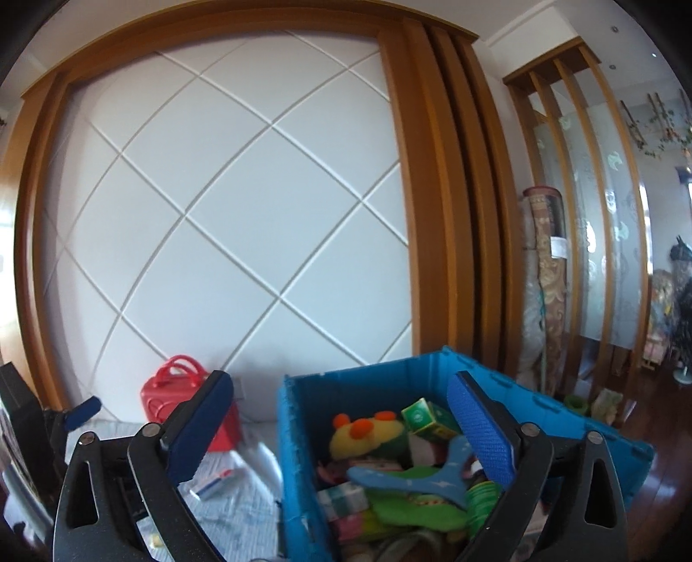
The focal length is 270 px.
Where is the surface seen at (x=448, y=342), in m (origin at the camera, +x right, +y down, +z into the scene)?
(0.376, 0.162, 0.870)

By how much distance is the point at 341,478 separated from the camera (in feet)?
1.537

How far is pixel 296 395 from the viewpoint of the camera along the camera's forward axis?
50.8 centimetres

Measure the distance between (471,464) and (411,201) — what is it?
738 millimetres

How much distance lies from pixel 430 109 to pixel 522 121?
2.803ft

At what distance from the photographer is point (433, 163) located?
78.9 centimetres

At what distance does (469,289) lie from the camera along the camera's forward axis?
822mm

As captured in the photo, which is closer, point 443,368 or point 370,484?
point 370,484

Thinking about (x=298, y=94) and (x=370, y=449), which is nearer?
(x=370, y=449)

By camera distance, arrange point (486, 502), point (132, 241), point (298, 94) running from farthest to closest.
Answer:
point (298, 94) → point (132, 241) → point (486, 502)

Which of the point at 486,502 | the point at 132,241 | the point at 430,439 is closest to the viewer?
the point at 486,502

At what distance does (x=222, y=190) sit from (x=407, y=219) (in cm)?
61.0

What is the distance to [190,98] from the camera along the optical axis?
0.667 metres

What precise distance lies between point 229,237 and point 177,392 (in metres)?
0.495

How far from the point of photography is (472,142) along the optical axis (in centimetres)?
77.3

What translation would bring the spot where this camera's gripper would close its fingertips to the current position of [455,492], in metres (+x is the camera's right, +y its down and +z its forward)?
(0.163, 0.245, 0.149)

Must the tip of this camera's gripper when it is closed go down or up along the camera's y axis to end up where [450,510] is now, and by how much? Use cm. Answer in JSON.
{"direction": "down", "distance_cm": 24.5}

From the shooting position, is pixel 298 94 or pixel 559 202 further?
pixel 559 202

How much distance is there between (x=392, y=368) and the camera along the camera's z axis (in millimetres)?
599

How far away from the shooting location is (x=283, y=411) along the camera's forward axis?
0.420m

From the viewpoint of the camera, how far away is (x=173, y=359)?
26.21 inches

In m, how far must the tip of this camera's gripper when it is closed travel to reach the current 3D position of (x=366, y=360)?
0.829

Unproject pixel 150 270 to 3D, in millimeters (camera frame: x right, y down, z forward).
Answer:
(-631, -83, 720)

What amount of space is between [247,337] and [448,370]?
612mm

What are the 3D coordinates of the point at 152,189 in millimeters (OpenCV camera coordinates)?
(-641, -361, 688)

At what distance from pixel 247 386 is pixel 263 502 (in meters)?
0.426

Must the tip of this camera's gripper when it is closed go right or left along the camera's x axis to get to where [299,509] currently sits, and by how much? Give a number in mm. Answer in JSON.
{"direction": "left", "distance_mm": 42}
